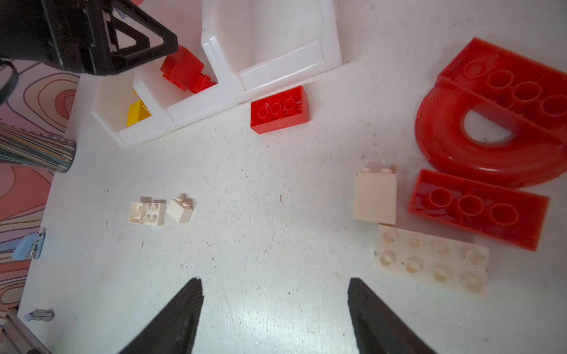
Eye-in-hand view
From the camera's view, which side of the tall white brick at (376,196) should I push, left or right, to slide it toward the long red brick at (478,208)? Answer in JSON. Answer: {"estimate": "left"}
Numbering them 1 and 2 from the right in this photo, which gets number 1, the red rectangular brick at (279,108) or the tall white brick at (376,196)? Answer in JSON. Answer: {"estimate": "the tall white brick"}
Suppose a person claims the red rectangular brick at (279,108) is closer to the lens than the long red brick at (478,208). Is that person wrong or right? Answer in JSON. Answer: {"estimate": "wrong"}
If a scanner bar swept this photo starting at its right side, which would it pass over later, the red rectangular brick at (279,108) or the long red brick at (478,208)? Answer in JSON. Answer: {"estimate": "the red rectangular brick"}
